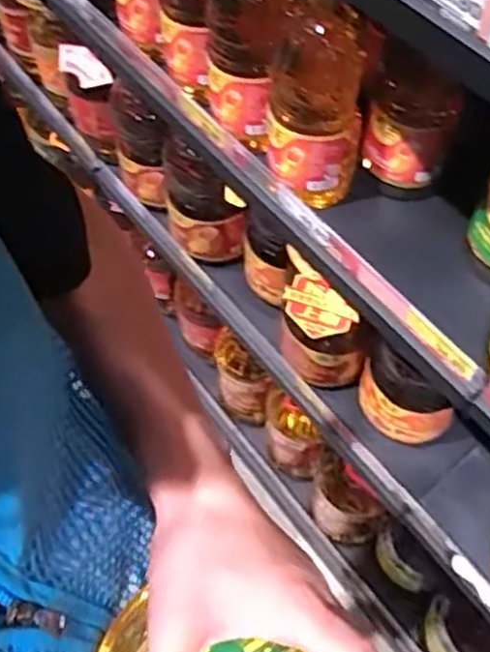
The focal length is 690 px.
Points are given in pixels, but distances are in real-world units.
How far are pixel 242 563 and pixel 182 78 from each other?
27.27 inches

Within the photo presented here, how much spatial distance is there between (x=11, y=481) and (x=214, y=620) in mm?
133

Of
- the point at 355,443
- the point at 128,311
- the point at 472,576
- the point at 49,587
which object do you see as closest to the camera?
the point at 49,587

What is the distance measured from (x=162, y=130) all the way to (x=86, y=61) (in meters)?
0.21

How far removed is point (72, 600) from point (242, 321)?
2.900ft

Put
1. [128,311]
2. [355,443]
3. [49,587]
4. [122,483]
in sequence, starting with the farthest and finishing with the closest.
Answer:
[355,443] → [128,311] → [122,483] → [49,587]

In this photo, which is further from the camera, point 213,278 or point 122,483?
point 213,278

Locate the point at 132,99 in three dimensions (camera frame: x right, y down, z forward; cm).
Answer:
(-18.4, -37.7, 114.1)

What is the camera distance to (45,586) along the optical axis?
339mm

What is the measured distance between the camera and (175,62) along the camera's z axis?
879 mm

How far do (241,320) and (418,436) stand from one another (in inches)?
14.55

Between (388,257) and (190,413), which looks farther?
(388,257)

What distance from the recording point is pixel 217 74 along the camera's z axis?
79.4 cm

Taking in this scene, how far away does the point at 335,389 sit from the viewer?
1168mm

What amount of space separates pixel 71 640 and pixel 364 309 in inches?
20.18

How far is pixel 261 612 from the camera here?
0.38 metres

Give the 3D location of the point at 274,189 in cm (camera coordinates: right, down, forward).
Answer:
(3.8, -17.0, 84.6)

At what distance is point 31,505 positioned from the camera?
1.085ft

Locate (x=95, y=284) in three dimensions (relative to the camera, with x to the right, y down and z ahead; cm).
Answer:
(-9.7, -2.9, 47.2)

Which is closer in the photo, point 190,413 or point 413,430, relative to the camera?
point 190,413

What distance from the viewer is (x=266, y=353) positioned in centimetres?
119.5

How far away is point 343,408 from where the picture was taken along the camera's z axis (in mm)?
1167

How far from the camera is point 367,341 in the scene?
3.343ft
